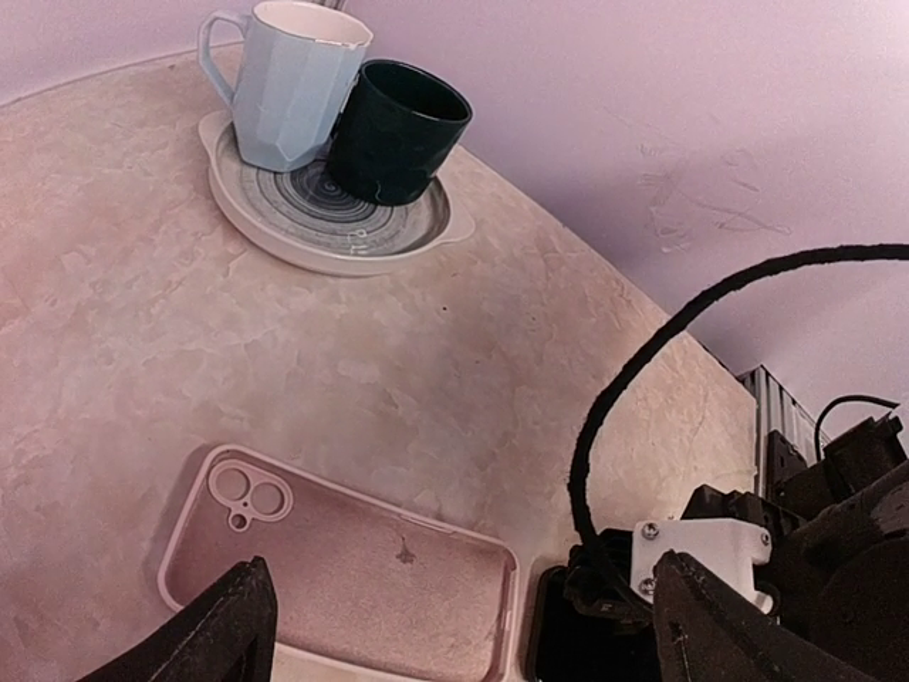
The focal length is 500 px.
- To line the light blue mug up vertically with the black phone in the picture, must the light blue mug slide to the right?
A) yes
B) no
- A
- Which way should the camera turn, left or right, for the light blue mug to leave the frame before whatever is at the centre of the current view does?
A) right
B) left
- A
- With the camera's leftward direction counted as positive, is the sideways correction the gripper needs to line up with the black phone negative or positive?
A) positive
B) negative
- B
